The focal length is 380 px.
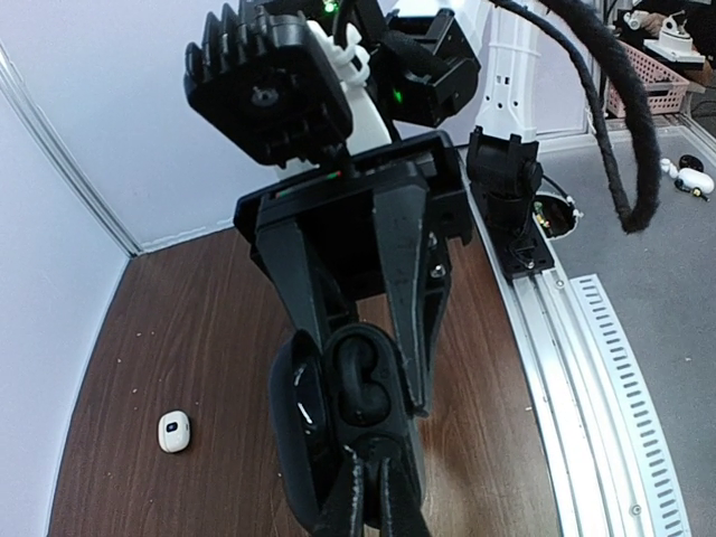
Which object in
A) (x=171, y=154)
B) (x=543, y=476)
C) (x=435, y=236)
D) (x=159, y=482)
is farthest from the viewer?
(x=171, y=154)

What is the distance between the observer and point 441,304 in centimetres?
15.7

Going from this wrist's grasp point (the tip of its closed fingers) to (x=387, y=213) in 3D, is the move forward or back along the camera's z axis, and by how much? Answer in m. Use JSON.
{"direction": "forward", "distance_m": 0.037}

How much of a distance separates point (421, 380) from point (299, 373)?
3.9 cm

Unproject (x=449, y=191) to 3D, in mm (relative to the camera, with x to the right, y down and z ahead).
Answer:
(34, -37, 152)

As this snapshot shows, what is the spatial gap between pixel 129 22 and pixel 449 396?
2.341 ft

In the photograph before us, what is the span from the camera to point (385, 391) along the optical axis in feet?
0.350

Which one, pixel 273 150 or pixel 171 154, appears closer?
pixel 273 150

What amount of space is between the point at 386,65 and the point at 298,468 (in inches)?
8.29

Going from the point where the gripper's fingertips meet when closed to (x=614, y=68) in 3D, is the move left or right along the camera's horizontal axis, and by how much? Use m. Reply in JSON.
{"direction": "right", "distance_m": 0.049}

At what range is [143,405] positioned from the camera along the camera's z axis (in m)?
0.467

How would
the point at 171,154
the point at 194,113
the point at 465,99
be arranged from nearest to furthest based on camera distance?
the point at 465,99
the point at 194,113
the point at 171,154

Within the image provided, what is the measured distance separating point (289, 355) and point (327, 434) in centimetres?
2.6

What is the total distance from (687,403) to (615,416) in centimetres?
9.1

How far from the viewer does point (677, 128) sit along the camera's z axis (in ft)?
1.820

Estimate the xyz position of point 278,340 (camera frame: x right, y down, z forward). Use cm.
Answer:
(-11.8, 8.0, 48.3)

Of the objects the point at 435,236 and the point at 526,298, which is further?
the point at 526,298

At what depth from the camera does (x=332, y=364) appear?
112 mm

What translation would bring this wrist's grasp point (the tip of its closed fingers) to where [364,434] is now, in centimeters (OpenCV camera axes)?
(-0.2, -0.8, 1.0)

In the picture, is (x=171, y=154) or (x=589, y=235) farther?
(x=171, y=154)

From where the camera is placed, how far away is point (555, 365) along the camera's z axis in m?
0.364

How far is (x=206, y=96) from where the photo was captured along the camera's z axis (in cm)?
8.1

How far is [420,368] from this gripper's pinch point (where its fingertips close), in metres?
0.038

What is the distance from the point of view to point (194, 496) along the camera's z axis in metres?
0.364

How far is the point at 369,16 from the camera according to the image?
0.569 feet

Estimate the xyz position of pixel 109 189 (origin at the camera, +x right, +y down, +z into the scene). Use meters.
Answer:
(-0.549, -0.192, 0.654)

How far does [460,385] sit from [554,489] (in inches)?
5.87
